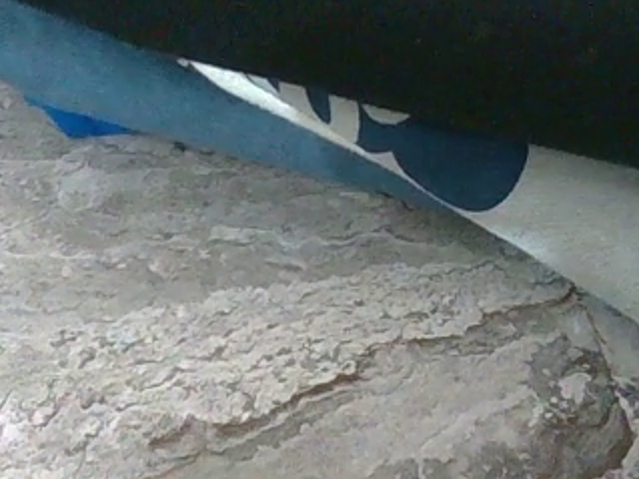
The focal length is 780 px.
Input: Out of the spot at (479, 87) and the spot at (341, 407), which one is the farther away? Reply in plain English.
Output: The more distant is the spot at (341, 407).
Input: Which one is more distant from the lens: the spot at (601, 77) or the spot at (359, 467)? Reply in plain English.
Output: Farther: the spot at (359, 467)
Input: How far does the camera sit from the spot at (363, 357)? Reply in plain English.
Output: That's 0.178 m.
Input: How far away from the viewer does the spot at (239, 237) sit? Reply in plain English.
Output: It's 0.201 m away.
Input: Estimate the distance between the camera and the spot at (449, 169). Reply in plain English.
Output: Roughly 0.153 m from the viewpoint.
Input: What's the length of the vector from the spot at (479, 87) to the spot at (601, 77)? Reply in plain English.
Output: Straight line: 0.018 m.
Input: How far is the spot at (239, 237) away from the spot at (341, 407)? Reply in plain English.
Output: Around 0.055 m, point to point.
